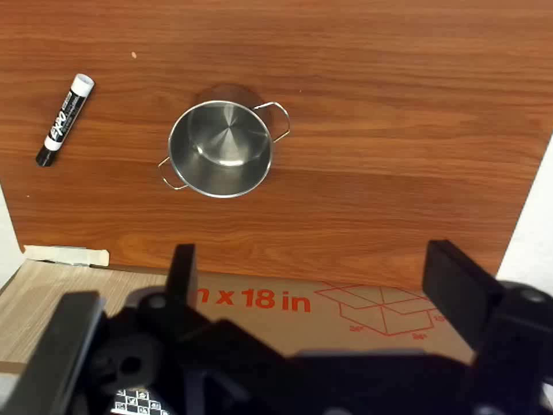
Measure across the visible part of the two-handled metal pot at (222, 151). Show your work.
True size ≈ 9.5 cm
Edges: (222, 198), (225, 101)
Size in the image = √((225 - 222)² + (198 - 101)²) = 97 px
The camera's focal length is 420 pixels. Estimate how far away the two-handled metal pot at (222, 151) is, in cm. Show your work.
Distance from the camera = focal length · true size / size in the image = 420 · 9.5 / 97 = 41.1 cm
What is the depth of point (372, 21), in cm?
37.4
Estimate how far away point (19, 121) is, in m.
0.471
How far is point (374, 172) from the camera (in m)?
0.444
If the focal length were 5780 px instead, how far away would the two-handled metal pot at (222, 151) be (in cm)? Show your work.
Distance from the camera = focal length · true size / size in the image = 5780 · 9.5 / 97 = 566.1 cm
